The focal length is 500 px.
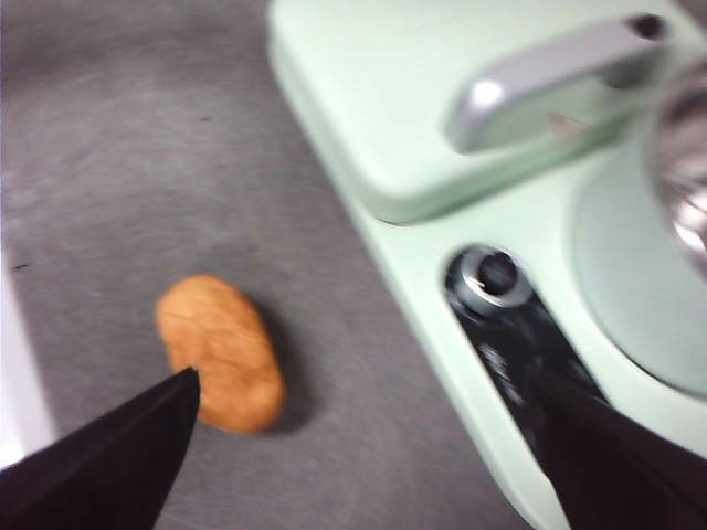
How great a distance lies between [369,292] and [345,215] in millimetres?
58

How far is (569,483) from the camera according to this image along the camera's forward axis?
3.97 inches

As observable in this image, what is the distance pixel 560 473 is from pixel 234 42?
1.287 ft

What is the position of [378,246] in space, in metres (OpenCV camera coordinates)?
(0.009, -0.010, 0.282)

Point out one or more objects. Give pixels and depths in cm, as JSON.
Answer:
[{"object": "grey desk", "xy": [134, 166], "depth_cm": 34.7}, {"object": "rounded orange-brown wrinkled potato", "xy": [219, 351], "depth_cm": 25.3}]

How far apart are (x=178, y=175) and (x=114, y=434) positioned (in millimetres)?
287

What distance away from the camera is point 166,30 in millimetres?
396

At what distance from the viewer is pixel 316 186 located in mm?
352

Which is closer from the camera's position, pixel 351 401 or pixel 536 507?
pixel 536 507

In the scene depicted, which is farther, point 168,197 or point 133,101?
point 133,101

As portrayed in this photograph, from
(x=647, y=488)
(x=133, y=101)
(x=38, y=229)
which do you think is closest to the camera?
(x=647, y=488)

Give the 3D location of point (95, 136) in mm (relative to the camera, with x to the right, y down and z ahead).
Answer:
(-188, -90, 354)

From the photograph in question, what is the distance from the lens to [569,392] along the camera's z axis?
10.5 cm

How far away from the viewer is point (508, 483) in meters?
0.241

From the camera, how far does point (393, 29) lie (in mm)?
297

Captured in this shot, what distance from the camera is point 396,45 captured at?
291 mm

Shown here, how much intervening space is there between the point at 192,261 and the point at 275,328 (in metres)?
0.071

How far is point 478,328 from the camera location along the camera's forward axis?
26.2 cm
